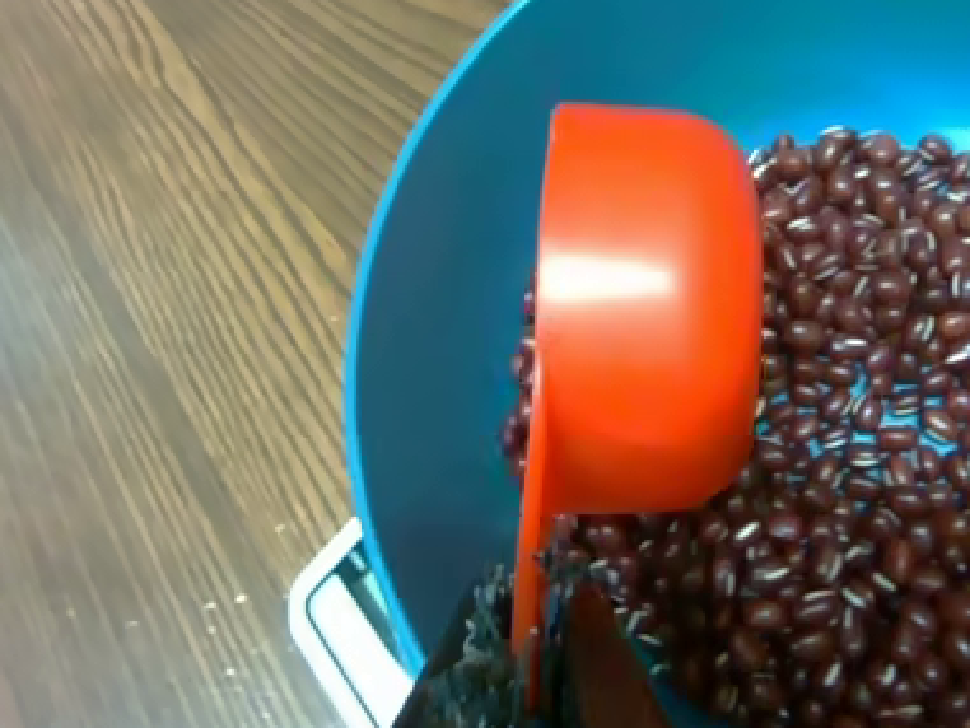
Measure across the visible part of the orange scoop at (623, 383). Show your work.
Physical span ≈ 2.9 cm
Endpoints: (534, 377), (755, 393)
Span in the image = √((755 − 534)² + (393 − 377)²) = 222 px
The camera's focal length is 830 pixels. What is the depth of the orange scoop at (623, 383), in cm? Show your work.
Depth = focal length × physical span ÷ span in the image = 830 × 2.9 ÷ 222 = 10.8 cm
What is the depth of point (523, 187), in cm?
16.6
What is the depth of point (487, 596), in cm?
8.5
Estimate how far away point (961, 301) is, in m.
0.16
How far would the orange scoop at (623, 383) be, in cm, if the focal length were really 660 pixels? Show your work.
Depth = focal length × physical span ÷ span in the image = 660 × 2.9 ÷ 222 = 8.6 cm
